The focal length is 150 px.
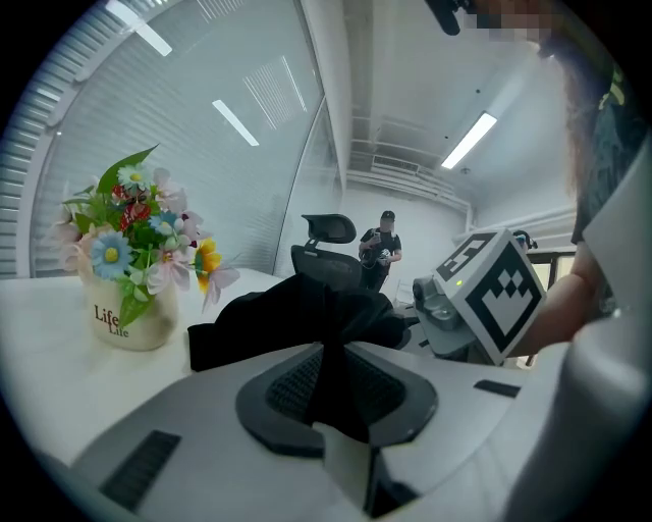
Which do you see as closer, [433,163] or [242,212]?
[242,212]

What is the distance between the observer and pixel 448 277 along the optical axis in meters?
0.098

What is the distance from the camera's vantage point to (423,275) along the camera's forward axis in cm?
303.9

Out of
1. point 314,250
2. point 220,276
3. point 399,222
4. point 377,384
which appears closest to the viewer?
point 377,384

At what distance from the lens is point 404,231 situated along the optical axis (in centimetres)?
310.8

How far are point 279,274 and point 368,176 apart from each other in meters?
2.834

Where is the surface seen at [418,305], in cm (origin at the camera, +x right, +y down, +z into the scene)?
(9.1, 4.3, 13.7)

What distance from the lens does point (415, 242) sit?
3071 millimetres

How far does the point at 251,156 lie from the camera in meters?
0.569

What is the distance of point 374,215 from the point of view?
3208mm

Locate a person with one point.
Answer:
[383, 245]

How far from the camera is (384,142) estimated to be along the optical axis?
2.492 metres

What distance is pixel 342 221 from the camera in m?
0.767

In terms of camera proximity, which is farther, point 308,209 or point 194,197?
point 308,209

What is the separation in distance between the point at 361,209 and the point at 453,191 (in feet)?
6.882

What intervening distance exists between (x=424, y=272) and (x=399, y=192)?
1.893m

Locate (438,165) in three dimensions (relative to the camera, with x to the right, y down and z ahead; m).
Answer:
(2.268, -1.972, 2.418)

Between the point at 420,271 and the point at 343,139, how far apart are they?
2961mm
